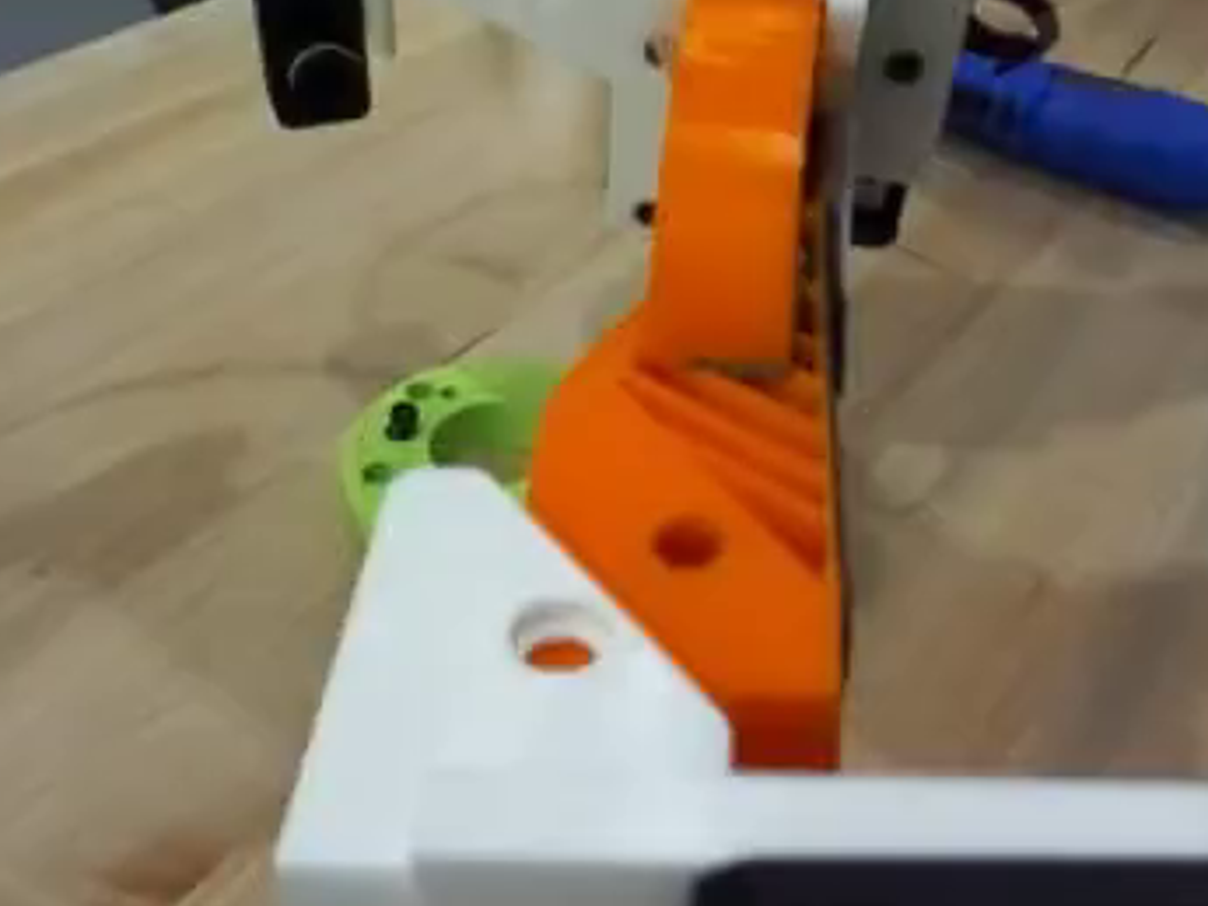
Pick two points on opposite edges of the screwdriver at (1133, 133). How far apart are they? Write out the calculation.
Real span ~ 4.4 cm
Edges: (1119, 192), (1145, 90)
Span in the image = sqrt((1145 - 1119)**2 + (192 - 90)**2) = 105 px
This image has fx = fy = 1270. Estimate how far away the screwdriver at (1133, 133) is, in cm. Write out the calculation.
Depth = focal length * real span / span in the image = 1270 * 4.4 / 105 = 53.2 cm
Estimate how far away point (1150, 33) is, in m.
0.701
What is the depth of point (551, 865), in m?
0.087
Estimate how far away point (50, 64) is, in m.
0.617
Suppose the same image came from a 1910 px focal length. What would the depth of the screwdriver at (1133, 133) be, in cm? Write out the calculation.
Depth = focal length * real span / span in the image = 1910 * 4.4 / 105 = 80.0 cm
